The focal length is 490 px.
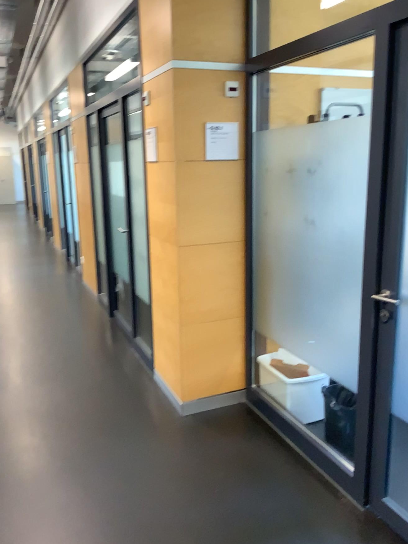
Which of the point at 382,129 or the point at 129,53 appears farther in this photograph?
the point at 129,53

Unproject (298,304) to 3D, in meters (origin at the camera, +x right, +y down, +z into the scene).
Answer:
(0.50, 0.17, 2.61)

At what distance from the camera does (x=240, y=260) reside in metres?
3.13

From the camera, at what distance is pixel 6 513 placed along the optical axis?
7.54 ft

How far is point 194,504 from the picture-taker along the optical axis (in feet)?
7.74

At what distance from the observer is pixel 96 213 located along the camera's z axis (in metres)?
4.84

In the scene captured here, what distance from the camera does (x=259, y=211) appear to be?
10.3 ft

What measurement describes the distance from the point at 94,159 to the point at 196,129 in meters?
2.19

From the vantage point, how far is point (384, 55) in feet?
6.11

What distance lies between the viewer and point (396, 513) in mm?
2253

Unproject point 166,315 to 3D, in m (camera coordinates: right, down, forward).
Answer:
(-0.24, 0.27, 3.09)

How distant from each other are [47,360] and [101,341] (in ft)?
1.82

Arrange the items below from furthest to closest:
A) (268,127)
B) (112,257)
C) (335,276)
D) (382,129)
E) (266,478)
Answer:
(112,257) → (268,127) → (266,478) → (335,276) → (382,129)

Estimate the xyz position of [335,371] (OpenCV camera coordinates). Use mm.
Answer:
(615, 464, 2325)

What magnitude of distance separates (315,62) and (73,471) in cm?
275

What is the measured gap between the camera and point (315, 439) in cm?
259

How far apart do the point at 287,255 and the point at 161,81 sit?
1190mm

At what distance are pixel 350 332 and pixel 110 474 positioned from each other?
1.42 meters

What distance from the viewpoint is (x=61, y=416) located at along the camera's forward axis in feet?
10.4

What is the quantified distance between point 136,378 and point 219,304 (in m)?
1.03

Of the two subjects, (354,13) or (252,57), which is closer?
(252,57)

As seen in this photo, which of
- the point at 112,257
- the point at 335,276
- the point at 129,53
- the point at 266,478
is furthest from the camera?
the point at 112,257

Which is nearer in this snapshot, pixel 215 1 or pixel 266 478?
pixel 266 478
